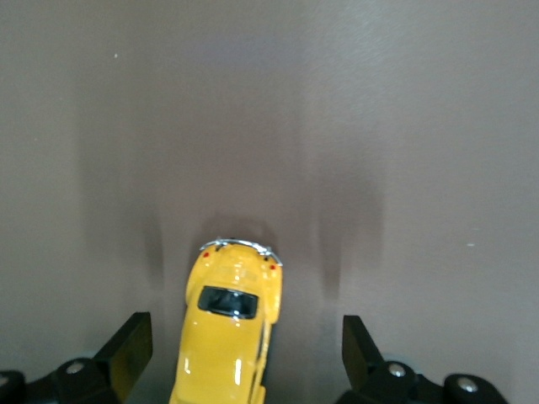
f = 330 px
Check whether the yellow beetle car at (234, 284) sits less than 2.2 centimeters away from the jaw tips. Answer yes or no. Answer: No
